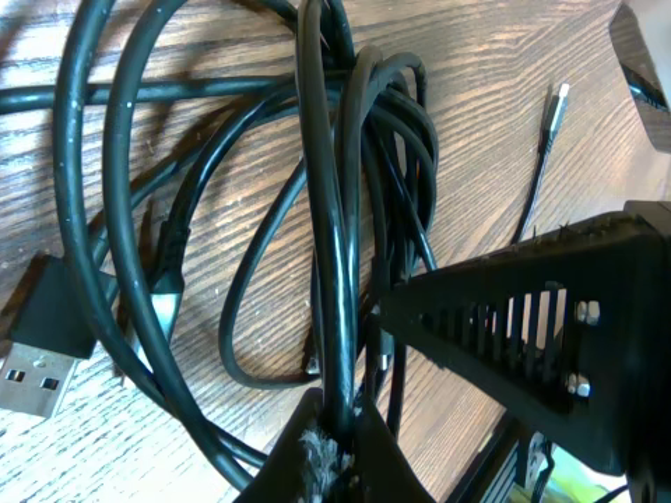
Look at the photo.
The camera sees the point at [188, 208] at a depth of 11.0 centimeters.
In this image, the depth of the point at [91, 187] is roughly 9.9 centimeters.
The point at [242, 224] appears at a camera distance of 13.1 centimeters.
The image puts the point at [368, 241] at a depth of 17.7 centimeters.
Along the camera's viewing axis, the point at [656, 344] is 10.7 centimeters out.
